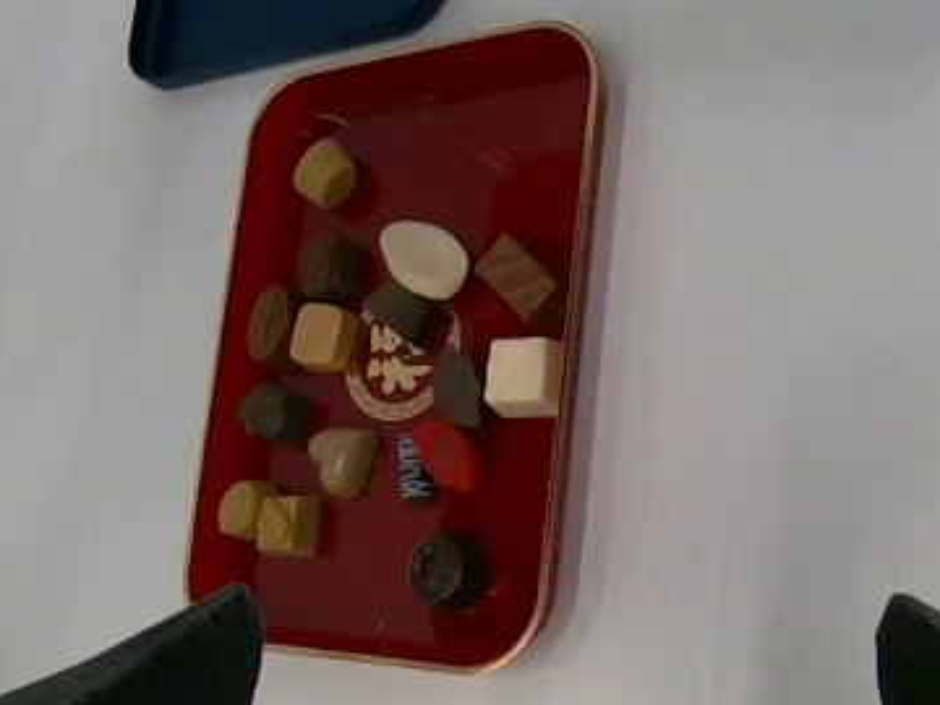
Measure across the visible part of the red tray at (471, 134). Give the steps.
Actual span ≈ 23.9 cm
Opposite edges: (360, 656), (438, 47)
Span in pixels = sqrt((438 - 360)^2 + (656 - 47)^2) = 614 px
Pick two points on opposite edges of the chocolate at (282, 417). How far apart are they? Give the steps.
Actual span ≈ 2.9 cm
Opposite edges: (242, 398), (305, 429)
Span in pixels = sqrt((305 - 242)^2 + (429 - 398)^2) = 70 px
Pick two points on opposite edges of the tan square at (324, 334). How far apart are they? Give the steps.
Actual span ≈ 2.7 cm
Opposite edges: (315, 372), (332, 306)
Span in pixels = sqrt((332 - 315)^2 + (372 - 306)^2) = 68 px
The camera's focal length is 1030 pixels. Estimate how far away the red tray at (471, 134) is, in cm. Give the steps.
Depth = focal length * actual span / span in pixels = 1030 * 23.9 / 614 = 40.1 cm
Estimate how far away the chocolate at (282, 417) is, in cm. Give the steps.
Depth = focal length * actual span / span in pixels = 1030 * 2.9 / 70 = 42.7 cm
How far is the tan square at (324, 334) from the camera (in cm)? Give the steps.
Depth = focal length * actual span / span in pixels = 1030 * 2.7 / 68 = 40.9 cm
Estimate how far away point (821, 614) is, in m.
0.315
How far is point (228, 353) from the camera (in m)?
0.423
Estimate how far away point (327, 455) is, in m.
0.396
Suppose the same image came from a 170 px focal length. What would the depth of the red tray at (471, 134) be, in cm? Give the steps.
Depth = focal length * actual span / span in pixels = 170 * 23.9 / 614 = 6.6 cm
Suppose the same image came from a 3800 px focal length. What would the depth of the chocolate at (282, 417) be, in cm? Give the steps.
Depth = focal length * actual span / span in pixels = 3800 * 2.9 / 70 = 157.4 cm
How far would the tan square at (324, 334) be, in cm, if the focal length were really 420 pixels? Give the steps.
Depth = focal length * actual span / span in pixels = 420 * 2.7 / 68 = 16.7 cm
